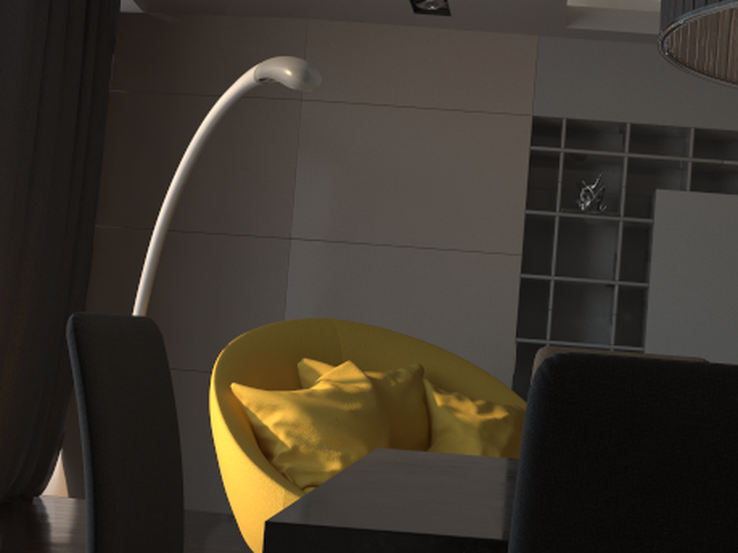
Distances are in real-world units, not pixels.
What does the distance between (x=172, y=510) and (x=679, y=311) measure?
509 cm

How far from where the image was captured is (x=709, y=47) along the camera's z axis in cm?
204

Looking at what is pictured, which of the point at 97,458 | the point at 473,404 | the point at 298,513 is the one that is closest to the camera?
the point at 298,513

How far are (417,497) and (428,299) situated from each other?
5.24m

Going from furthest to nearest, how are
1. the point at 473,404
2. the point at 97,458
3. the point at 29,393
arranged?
the point at 29,393 → the point at 473,404 → the point at 97,458

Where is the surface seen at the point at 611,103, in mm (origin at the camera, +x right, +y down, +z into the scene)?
(1210, -862, 6981)

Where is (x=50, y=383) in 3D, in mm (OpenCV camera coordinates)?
(-1499, 511, 6915)

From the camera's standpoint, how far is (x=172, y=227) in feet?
24.0

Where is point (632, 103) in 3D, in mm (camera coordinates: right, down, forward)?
(1313, -862, 6966)

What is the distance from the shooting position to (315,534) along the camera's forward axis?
150 cm

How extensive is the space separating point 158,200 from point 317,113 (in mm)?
935

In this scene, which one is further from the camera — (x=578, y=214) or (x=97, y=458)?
(x=578, y=214)

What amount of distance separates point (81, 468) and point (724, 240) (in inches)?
136

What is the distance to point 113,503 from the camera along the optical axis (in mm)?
1874

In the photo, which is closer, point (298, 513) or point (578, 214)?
point (298, 513)

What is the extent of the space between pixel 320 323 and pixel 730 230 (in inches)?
91.2

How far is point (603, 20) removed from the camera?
6.79 metres

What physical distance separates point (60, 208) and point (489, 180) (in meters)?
2.04

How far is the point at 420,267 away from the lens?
7.05 m

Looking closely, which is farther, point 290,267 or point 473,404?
point 290,267

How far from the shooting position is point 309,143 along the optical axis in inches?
281

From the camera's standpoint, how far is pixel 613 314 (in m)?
6.95

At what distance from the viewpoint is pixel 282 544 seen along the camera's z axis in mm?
1506
